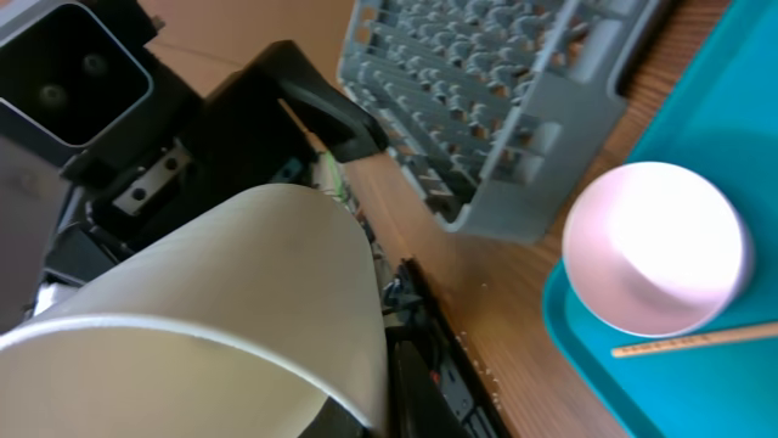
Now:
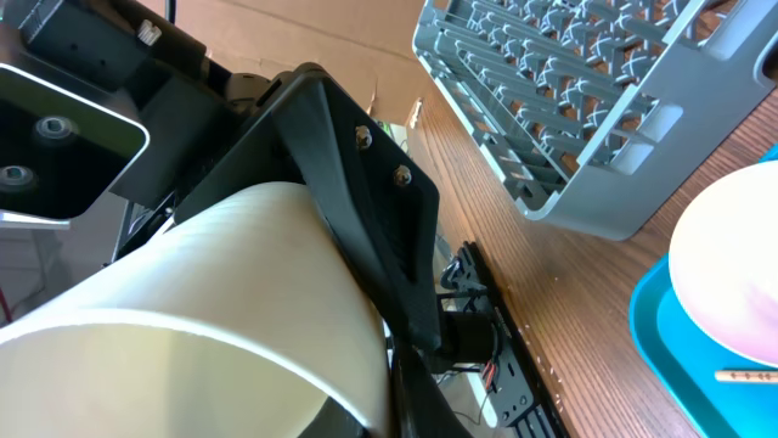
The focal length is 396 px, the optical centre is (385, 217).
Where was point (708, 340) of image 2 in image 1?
[605, 323]
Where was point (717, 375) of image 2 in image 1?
[613, 352]
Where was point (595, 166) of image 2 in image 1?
[496, 179]
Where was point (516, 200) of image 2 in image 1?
[435, 214]
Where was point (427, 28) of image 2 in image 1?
[350, 60]
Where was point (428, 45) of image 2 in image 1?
[353, 76]
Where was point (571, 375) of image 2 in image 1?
[505, 373]
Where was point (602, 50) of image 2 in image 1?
[499, 76]
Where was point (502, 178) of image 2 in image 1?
[422, 195]
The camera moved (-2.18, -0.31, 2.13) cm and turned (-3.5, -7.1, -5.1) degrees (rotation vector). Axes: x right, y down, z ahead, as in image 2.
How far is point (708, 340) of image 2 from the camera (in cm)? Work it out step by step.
Same point in image 1: (605, 323)
Lens distortion: small
With the camera's turn undone = (605, 323) rotated by (3.5, 7.1, 5.1) degrees = (660, 327)
Disparity in x = 660 − 708 = -48 px
Pixels from centre = 660 − 385 = 275 px
Depth = (focal length × move right − pixels from centre × move ahead) ÷ disparity = (396 × (-2.18) − 275 × 2.13) ÷ (-48) = (-863.28 − 585.75) ÷ (-48) = -1449.03 ÷ (-48) = 30.2 cm
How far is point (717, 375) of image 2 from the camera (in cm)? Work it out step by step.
Same point in image 1: (613, 352)
Lens distortion: small
With the camera's turn undone = (613, 352) rotated by (3.5, 7.1, 5.1) degrees = (665, 358)
Disparity in x = 665 − 717 = -52 px
Pixels from centre = 665 − 385 = 280 px
Depth = (focal length × move right − pixels from centre × move ahead) ÷ disparity = (396 × (-2.18) − 280 × 2.13) ÷ (-52) = (-863.28 − 596.4) ÷ (-52) = -1459.68 ÷ (-52) = 28.1 cm
